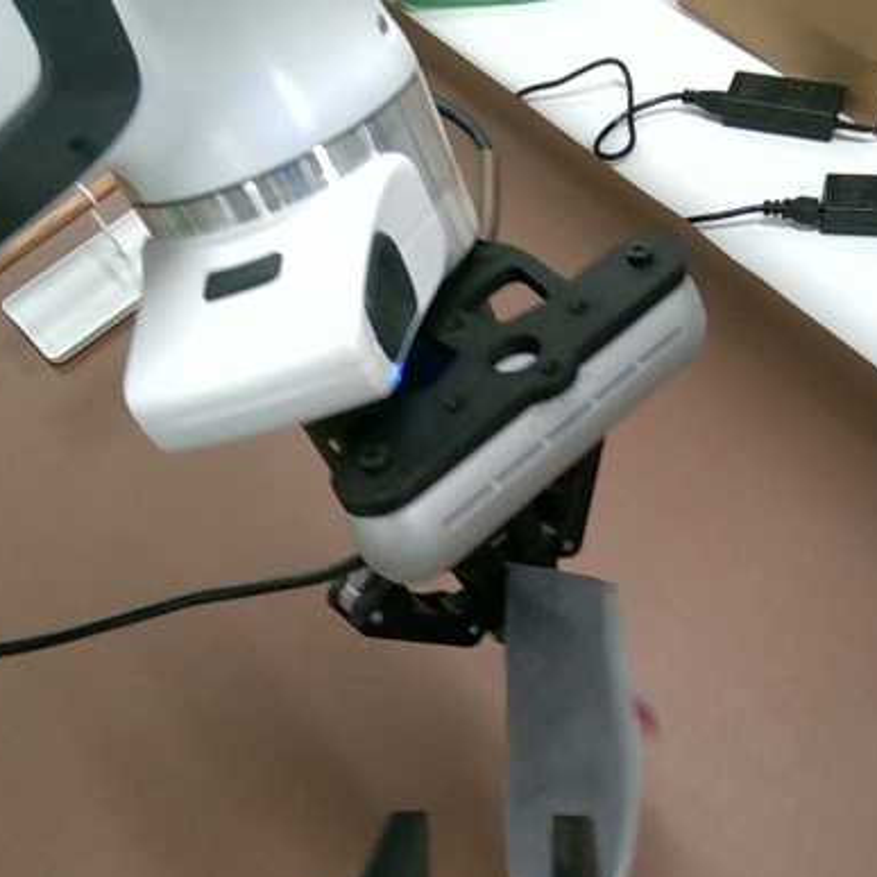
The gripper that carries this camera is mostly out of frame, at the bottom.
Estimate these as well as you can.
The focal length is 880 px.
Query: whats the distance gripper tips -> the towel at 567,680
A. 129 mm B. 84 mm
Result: A.
